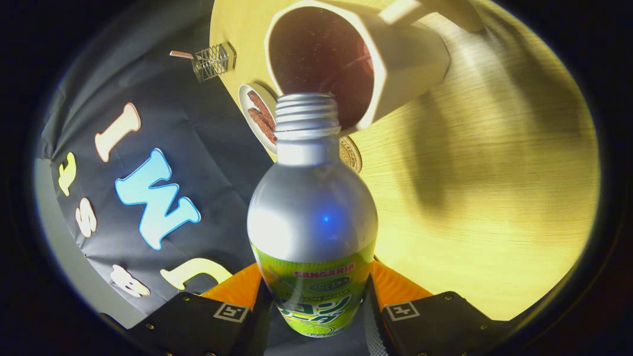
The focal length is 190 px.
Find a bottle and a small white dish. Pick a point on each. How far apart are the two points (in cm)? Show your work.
Bottle: at (311, 212), depth: about 7.3 cm
Small white dish: at (248, 87), depth: about 35.8 cm
Offset across the image: about 29.5 cm
Depth offset = 35.8 - 7.3 = 28.5 cm
Total distance = sqrt(offset across the image^2 + depth offset^2) = sqrt(29.5^2 + 28.5^2) = 41.0 cm
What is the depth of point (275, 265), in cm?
7.9
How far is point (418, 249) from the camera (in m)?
0.30
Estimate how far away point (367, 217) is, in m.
0.08
